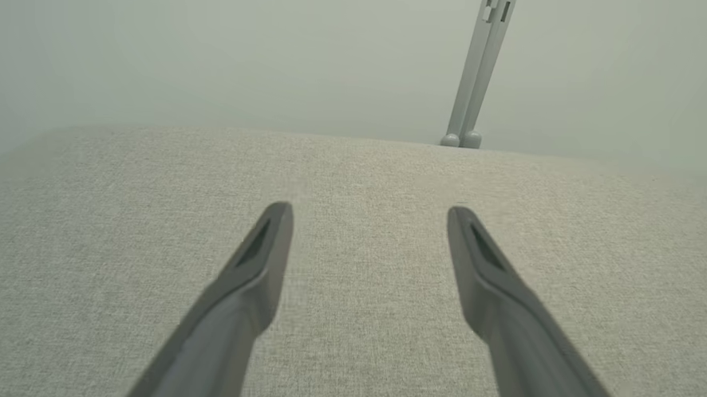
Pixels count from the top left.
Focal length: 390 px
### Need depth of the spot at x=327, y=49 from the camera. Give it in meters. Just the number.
0.663

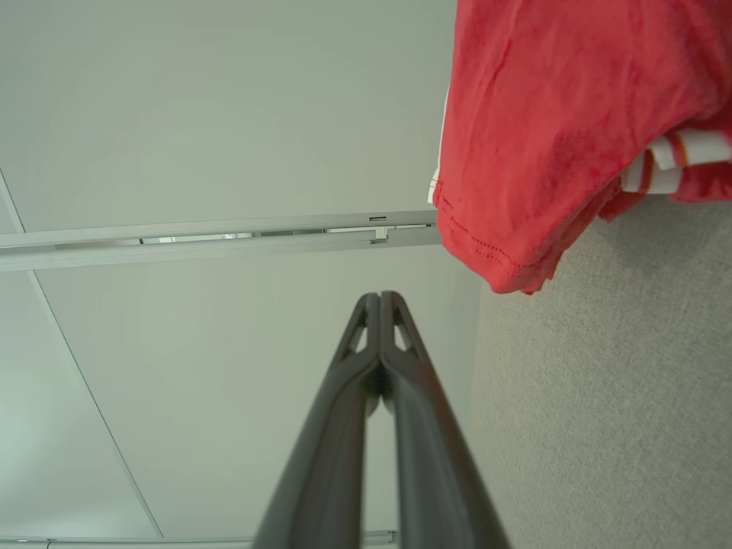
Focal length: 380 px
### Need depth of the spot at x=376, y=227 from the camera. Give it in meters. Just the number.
0.450

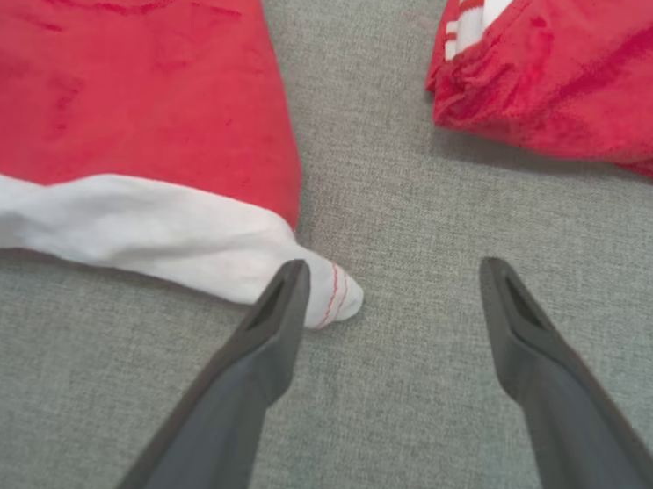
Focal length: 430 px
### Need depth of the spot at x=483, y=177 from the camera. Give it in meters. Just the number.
0.154

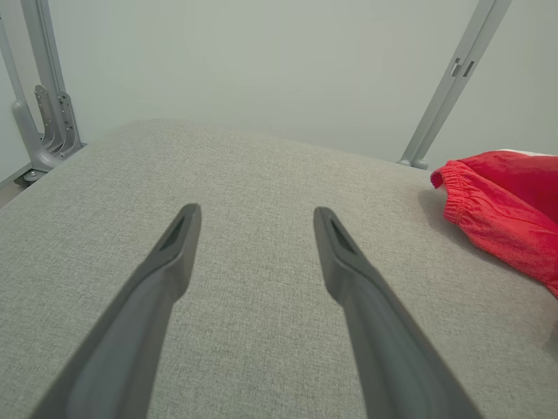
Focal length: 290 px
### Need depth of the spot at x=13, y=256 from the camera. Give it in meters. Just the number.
0.202

